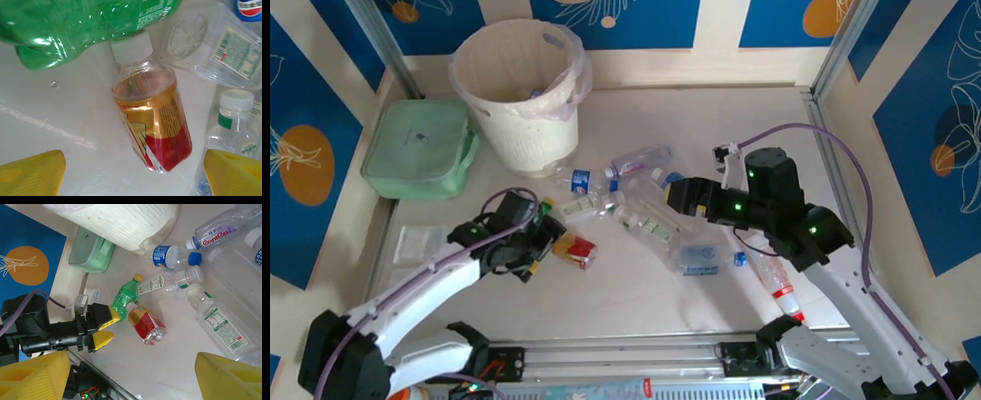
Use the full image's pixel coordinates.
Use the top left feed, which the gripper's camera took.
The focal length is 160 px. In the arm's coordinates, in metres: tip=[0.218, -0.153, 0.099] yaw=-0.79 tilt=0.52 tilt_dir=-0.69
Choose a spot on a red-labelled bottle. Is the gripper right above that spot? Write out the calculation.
Red-labelled bottle: at (153, 122)
Where the gripper would land: (92, 106)
Offset right in the image ~ 0.032 m
Offset up in the image ~ 0.001 m
Image right, in the arm's axes = (cos(yaw), sin(yaw)) = (cos(-0.79), sin(-0.79)) = (0.704, -0.710)
Image up, in the arm's axes = (-sin(yaw), cos(yaw)) = (0.710, 0.704)
Move = offset right * image right + offset up * image up = 0.032 * (0.704, -0.710) + 0.001 * (0.710, 0.704) = (0.023, -0.022) m
New position = tip + move = (0.218, -0.153) + (0.023, -0.022) = (0.241, -0.175) m
Distance to move = sqrt(0.023**2 + (-0.022)**2) = 0.032 m
Lined up (within 0.02 m)? 0.032 >= 0.02, so no
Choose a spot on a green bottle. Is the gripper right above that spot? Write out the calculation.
Green bottle: at (82, 24)
Where the gripper would land: (92, 106)
Offset right in the image ~ -0.012 m
Offset up in the image ~ 0.072 m
Image right, in the arm's axes = (cos(yaw), sin(yaw)) = (cos(-0.79), sin(-0.79)) = (0.704, -0.710)
Image up, in the arm's axes = (-sin(yaw), cos(yaw)) = (0.710, 0.704)
Move = offset right * image right + offset up * image up = -0.012 * (0.704, -0.710) + 0.072 * (0.710, 0.704) = (0.043, 0.059) m
New position = tip + move = (0.218, -0.153) + (0.043, 0.059) = (0.261, -0.094) m
Distance to move = sqrt(0.043**2 + 0.059**2) = 0.073 m
Lined up (within 0.02 m)? 0.073 >= 0.02, so no
